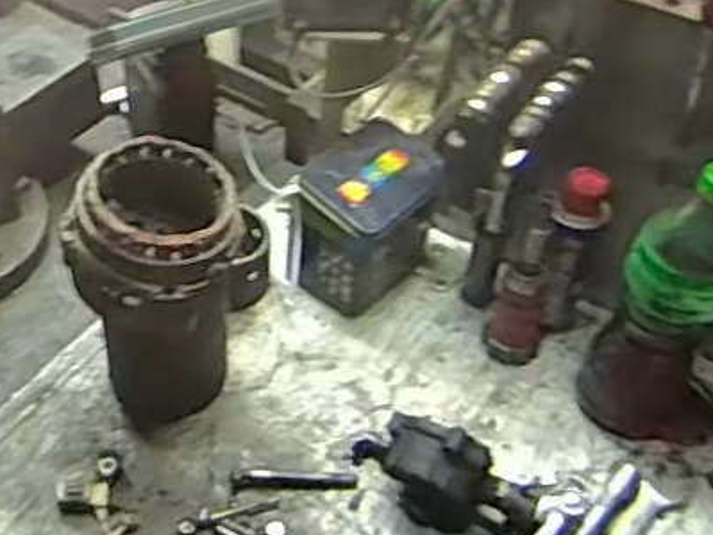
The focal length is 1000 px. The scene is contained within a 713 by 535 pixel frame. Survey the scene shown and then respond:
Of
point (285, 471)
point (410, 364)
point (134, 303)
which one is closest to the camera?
point (134, 303)

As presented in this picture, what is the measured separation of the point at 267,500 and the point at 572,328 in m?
0.357

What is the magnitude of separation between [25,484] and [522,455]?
0.432m

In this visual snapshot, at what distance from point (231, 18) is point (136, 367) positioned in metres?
0.341

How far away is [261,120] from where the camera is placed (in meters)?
1.252

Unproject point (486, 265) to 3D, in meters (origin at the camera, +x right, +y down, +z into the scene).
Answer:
(0.113, -0.003, 0.985)

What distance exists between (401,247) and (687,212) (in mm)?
300

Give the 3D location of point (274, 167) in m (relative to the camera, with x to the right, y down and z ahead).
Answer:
(-0.098, -0.116, 1.167)

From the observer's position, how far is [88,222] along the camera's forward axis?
2.399 ft

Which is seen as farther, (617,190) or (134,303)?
(617,190)

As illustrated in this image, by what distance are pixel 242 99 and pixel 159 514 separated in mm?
597

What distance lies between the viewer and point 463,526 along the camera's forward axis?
874 mm

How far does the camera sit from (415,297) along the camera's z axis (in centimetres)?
104.3

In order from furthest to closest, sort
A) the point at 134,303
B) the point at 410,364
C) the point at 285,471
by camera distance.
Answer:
the point at 410,364, the point at 285,471, the point at 134,303

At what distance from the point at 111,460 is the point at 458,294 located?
0.387 metres

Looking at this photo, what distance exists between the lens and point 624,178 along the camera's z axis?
94.3 cm

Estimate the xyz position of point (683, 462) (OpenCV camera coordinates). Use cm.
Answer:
(26.3, 16.2, 93.6)

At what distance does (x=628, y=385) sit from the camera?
0.921m

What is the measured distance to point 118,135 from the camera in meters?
1.225

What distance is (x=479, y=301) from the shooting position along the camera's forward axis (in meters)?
1.021

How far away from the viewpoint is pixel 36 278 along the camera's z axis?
102.7 centimetres

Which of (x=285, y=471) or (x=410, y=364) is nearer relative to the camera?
(x=285, y=471)
